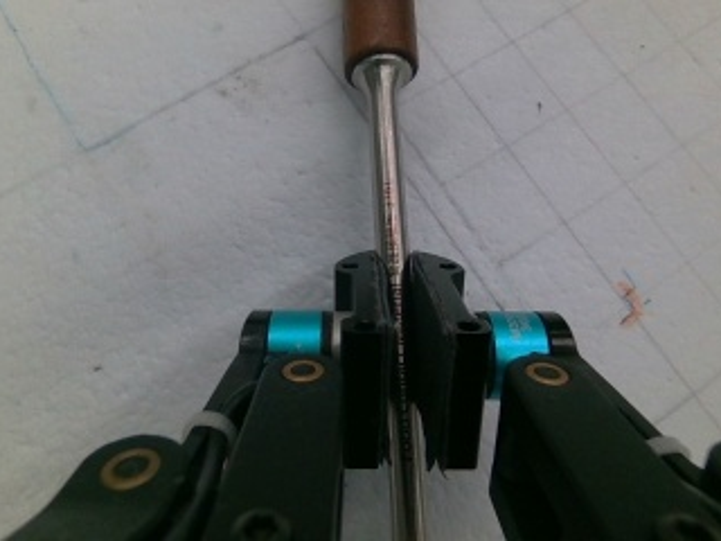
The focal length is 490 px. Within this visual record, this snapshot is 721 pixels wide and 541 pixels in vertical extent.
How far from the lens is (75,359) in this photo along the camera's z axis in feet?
0.355

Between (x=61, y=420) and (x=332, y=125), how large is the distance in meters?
0.093

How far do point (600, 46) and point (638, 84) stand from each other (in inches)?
0.58

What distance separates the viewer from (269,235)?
11.7cm

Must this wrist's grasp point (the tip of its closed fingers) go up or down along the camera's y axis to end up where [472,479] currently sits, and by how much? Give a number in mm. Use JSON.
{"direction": "down", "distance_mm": 33}

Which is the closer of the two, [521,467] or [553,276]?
[521,467]

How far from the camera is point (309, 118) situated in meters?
0.125

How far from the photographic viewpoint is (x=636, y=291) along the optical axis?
11.8 centimetres

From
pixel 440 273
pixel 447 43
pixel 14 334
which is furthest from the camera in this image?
pixel 447 43

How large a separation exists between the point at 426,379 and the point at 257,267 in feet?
0.168

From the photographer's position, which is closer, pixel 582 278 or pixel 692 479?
pixel 692 479

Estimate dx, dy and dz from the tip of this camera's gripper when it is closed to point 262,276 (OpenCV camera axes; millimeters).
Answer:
(-30, -6, 1)

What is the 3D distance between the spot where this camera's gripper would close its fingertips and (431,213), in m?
0.025

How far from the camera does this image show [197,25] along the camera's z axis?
0.131 meters

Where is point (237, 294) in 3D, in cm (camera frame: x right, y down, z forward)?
(-2.9, 0.5, 11.3)

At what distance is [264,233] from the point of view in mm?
117

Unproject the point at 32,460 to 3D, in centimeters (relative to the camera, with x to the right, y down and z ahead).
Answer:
(-7.1, 4.1, 10.3)

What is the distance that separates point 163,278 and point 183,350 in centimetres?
1.8

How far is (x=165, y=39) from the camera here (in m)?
0.129

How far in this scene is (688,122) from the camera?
13.0cm

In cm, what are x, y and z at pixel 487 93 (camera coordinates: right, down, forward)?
(3.3, -4.7, 13.0)

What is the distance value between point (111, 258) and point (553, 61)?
0.409 feet

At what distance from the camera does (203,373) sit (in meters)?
0.109

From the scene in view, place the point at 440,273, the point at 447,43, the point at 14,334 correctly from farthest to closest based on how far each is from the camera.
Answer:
the point at 447,43 > the point at 14,334 > the point at 440,273

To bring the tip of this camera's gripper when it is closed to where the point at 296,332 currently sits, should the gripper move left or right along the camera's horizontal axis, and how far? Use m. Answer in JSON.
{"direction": "left", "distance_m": 0.017}

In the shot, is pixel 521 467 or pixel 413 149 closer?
pixel 521 467

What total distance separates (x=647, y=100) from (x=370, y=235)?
0.084m
